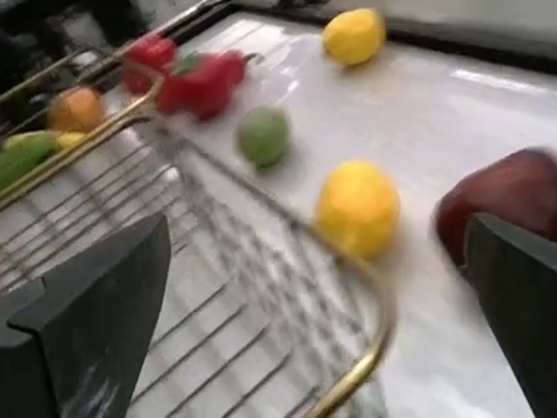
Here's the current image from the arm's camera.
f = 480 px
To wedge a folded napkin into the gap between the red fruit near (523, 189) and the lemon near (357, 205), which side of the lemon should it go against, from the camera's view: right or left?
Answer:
right
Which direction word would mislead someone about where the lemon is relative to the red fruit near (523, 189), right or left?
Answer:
right
